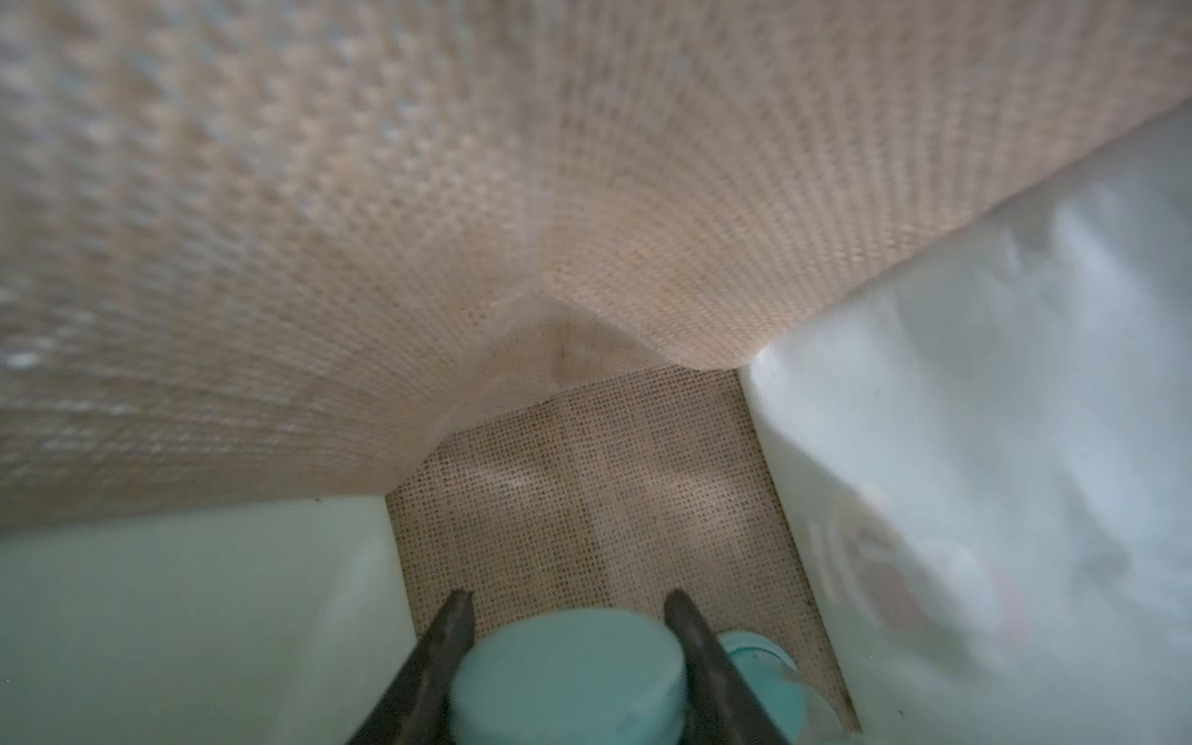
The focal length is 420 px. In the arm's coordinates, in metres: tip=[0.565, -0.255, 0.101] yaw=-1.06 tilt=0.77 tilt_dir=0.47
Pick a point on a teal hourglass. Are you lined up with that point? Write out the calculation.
Teal hourglass: pixel (567, 673)
Going straight down, the gripper lands at: (578, 609)
Error right in the picture ≈ -0.003 m
Error up in the picture ≈ -0.005 m
Picture right, in the arm's axes = (cos(yaw), sin(yaw)) = (cos(-1.06), sin(-1.06)) = (0.489, -0.872)
Picture up, in the arm's axes = (-sin(yaw), cos(yaw)) = (0.872, 0.489)
Move = error right × picture right + error up × picture up = -0.003 × (0.489, -0.872) + (-0.005) × (0.872, 0.489) = (-0.006, 0.000) m
Target = tip + move = (0.565, -0.255) + (-0.006, 0.000) = (0.559, -0.255) m
Length of the move = √((-0.006)² + 0.000²) = 0.006 m
Lined up (within 0.02 m)? 0.006 < 0.02, so yes
